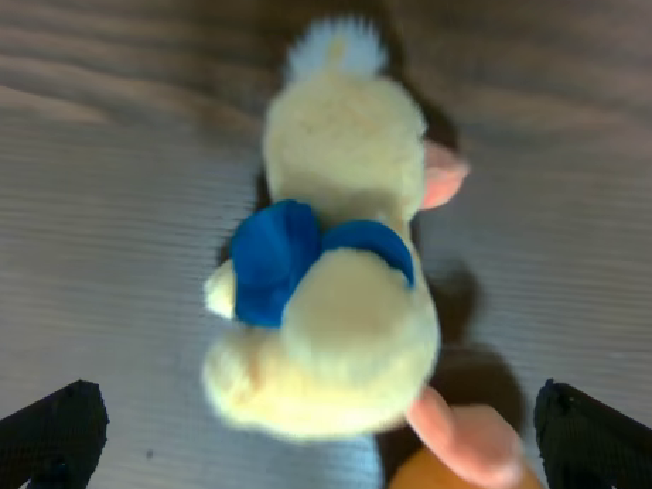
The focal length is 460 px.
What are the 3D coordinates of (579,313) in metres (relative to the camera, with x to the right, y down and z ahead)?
(0.101, 0.028, 0.185)

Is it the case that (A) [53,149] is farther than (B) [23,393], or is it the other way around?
(B) [23,393]

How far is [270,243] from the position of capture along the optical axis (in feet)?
0.41

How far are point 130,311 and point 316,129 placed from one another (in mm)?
125

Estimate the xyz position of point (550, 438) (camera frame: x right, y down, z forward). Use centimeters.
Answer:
(4.3, 3.7, 8.9)

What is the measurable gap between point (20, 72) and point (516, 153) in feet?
0.59

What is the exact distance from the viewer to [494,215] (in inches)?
6.81

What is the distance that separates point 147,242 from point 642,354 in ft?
0.68

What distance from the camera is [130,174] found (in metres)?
0.17

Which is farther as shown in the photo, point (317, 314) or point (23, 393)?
point (23, 393)

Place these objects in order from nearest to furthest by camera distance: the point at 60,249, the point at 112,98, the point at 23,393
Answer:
the point at 112,98
the point at 60,249
the point at 23,393

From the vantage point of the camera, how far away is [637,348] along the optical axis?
190 millimetres

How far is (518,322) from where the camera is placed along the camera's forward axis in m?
0.19

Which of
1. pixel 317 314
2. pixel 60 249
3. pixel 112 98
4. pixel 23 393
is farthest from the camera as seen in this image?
pixel 23 393

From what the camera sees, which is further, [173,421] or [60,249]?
[173,421]

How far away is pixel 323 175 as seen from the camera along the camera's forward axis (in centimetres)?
11.6

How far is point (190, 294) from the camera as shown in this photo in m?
0.19

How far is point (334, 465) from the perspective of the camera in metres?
0.21

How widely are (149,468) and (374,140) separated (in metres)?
0.20

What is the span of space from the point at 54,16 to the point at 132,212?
0.07 meters

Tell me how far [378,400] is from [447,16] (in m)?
0.12

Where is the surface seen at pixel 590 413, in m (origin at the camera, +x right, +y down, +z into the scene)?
(0.044, 0.028, 0.077)

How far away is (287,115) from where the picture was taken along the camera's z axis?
11.8 centimetres
